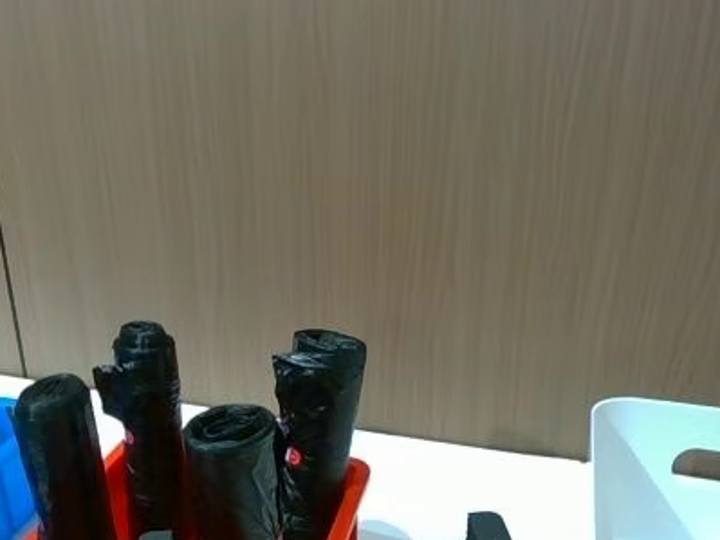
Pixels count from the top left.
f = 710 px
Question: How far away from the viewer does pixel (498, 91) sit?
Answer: 21.3 inches

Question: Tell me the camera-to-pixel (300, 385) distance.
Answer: 16.5 inches

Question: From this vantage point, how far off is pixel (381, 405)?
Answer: 25.4 inches

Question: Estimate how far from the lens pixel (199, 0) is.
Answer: 22.6 inches

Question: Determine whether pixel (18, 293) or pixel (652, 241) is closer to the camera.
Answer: pixel (652, 241)

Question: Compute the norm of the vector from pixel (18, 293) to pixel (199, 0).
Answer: 13.7 inches

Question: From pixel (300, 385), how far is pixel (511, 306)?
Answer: 9.2 inches

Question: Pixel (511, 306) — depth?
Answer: 23.2 inches

